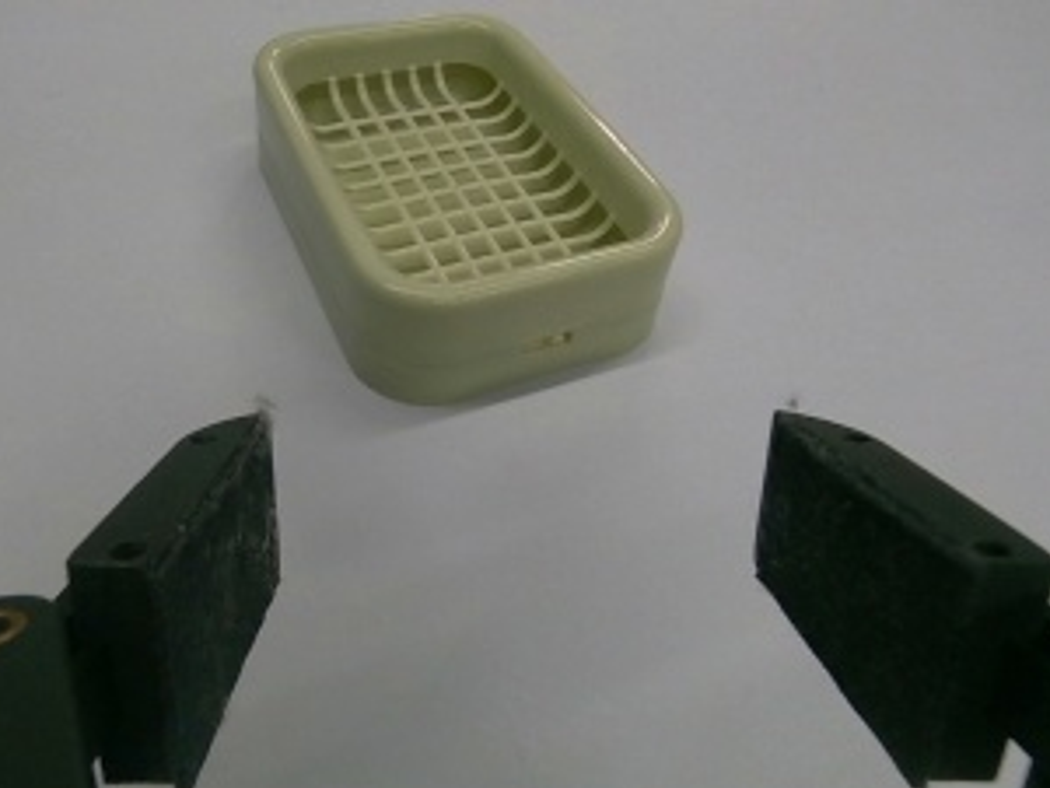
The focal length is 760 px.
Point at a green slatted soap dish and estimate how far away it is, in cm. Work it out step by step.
Position in the image: (484, 225)
Endpoints: (294, 241), (620, 145)
Size in pixels = √((620 − 294)² + (241 − 145)²) = 340 px
True size ≈ 9.0 cm
Distance = focal length × true size / size in pixels = 760 × 9.0 / 340 = 20.1 cm
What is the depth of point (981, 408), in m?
0.20
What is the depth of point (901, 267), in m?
0.23
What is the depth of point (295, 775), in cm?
13.3
